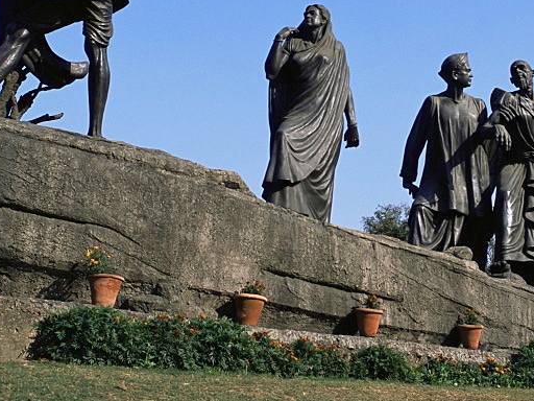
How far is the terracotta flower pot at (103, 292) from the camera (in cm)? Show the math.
Endpoints: (88, 279), (124, 279)
Actual span ≈ 25.6 cm
Apparent span = 124 - 88 = 36 px
Focal length ≈ 990 px
Depth = focal length × actual span / apparent span = 990 × 25.6 / 36 = 704.0 cm
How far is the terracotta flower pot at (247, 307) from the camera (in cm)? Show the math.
Endpoints: (232, 300), (267, 300)
Actual span ≈ 27.0 cm
Apparent span = 267 - 232 = 35 px
Depth = focal length × actual span / apparent span = 990 × 27.0 / 35 = 763.7 cm
